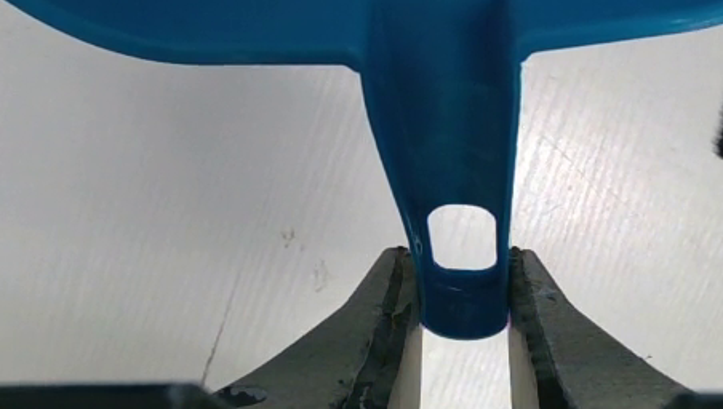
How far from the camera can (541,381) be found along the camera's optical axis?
0.299 ft

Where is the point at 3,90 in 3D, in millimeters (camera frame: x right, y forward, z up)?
(-126, 269, 41)

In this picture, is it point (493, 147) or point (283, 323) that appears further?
point (283, 323)

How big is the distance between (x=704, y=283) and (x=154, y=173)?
0.764 ft

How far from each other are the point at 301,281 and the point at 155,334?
0.06m

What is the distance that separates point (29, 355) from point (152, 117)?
10.4cm

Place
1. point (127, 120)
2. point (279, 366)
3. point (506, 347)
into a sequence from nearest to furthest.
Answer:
point (279, 366) → point (127, 120) → point (506, 347)

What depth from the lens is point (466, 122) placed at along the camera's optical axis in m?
0.10

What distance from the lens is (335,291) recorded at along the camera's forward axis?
286 mm

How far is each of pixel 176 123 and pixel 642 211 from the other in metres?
0.19

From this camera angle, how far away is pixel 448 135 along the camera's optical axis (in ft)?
0.34

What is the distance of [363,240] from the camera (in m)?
0.28

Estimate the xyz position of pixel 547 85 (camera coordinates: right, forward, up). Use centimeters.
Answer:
(7.5, 27.0, 4.8)

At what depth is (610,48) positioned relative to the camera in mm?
268

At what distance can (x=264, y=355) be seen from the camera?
291 mm

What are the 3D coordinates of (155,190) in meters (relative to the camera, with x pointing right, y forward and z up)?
(-0.076, 0.277, 0.005)

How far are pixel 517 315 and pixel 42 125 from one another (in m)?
0.22

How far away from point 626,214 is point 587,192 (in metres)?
0.02

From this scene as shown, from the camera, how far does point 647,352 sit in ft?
0.97

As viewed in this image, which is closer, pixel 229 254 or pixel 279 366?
pixel 279 366

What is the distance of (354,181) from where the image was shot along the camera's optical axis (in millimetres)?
277

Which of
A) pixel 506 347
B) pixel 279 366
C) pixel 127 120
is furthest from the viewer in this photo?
pixel 506 347
